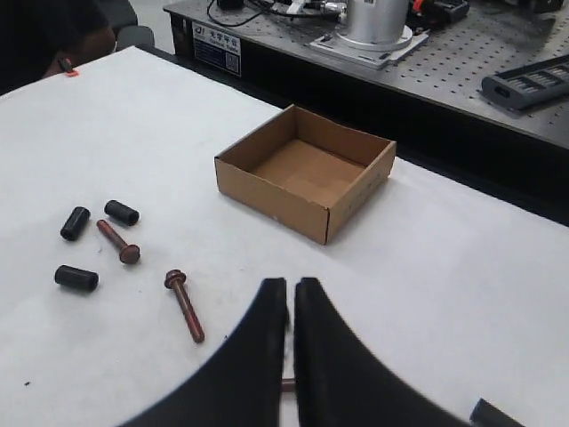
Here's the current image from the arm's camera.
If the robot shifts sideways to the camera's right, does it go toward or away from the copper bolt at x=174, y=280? away from
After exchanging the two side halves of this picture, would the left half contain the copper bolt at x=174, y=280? no
